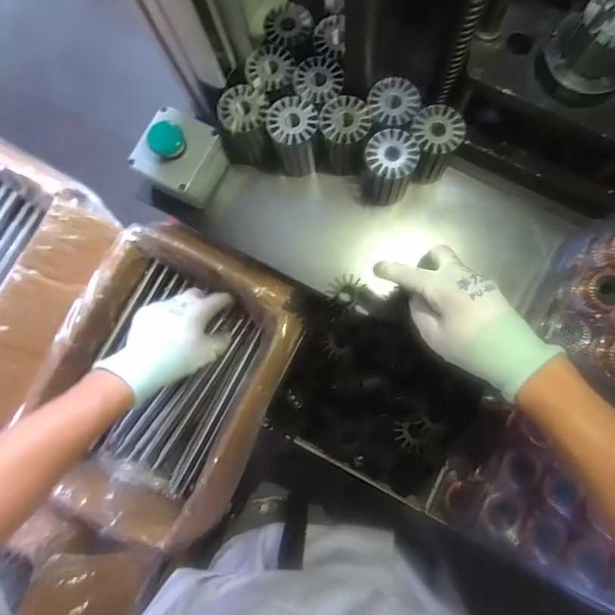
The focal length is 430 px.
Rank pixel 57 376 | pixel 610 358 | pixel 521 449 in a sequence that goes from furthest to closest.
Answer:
pixel 57 376
pixel 521 449
pixel 610 358

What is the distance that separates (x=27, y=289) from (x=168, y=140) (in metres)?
0.236

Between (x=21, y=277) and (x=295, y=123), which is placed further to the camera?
(x=21, y=277)

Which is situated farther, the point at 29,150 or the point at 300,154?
the point at 29,150

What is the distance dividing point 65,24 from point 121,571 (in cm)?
158.2

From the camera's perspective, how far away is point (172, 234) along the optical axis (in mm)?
505

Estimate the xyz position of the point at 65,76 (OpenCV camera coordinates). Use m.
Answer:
(-0.755, -0.728, 1.359)

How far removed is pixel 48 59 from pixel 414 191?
143.5 cm

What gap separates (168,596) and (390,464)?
0.797 ft

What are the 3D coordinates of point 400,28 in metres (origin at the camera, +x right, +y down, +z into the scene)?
(0.113, -0.340, 0.499)

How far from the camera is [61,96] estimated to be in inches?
53.53

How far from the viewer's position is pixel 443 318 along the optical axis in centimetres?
36.0

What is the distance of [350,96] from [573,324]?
32.2 cm

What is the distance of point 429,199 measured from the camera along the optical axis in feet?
1.627

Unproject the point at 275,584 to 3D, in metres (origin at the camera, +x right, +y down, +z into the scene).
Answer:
(-0.024, 0.210, 0.342)

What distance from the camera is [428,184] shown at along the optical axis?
0.493 meters

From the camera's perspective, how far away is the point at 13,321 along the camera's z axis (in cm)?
50.5

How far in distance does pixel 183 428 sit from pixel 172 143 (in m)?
0.352

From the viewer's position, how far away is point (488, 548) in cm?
41.9

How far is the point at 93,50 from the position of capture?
4.424ft

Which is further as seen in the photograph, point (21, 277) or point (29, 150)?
point (29, 150)

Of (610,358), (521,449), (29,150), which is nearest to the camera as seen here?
(610,358)

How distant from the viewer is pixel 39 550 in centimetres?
43.4
